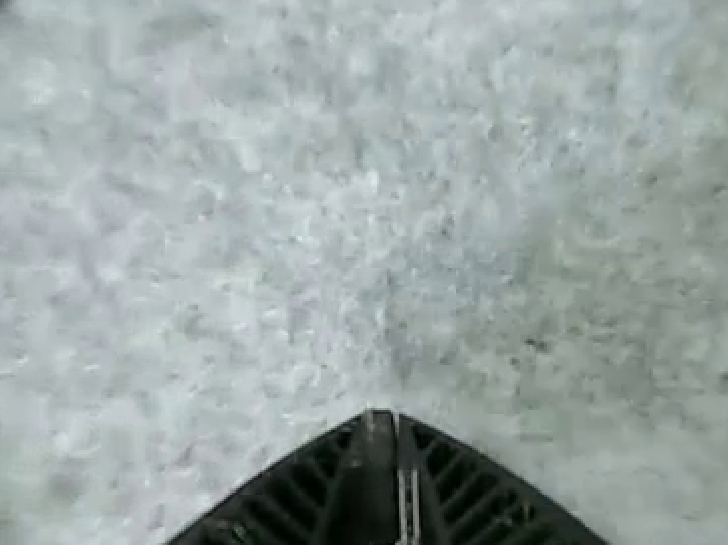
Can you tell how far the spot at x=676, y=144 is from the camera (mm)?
The depth is 134 millimeters.
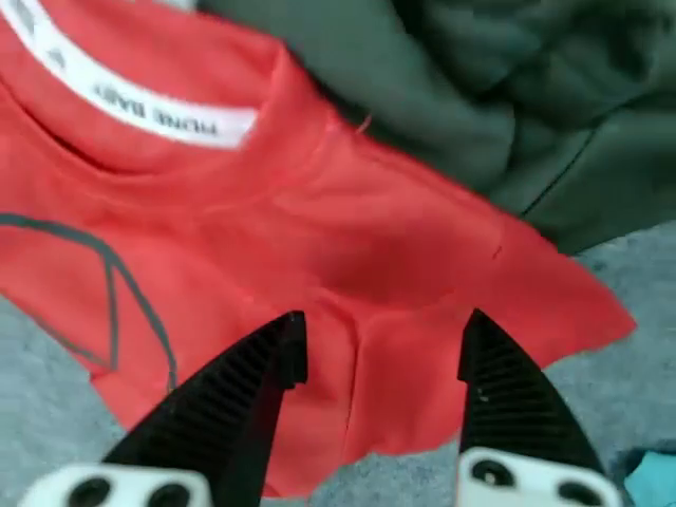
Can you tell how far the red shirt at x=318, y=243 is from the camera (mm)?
The depth is 159 millimeters.
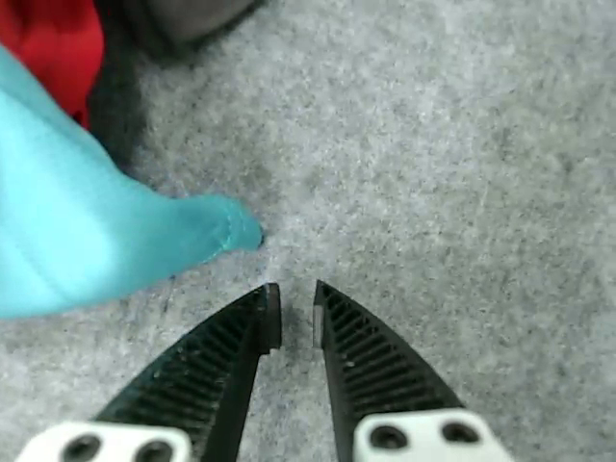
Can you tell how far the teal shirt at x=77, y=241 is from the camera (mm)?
The depth is 91 millimeters.
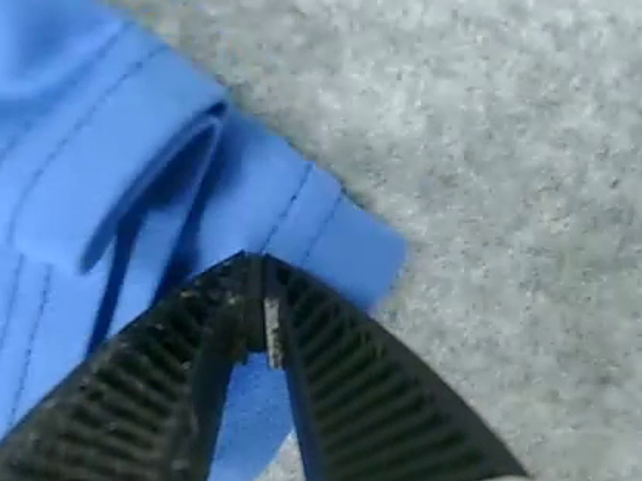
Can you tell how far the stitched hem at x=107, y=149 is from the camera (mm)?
The depth is 110 millimeters.
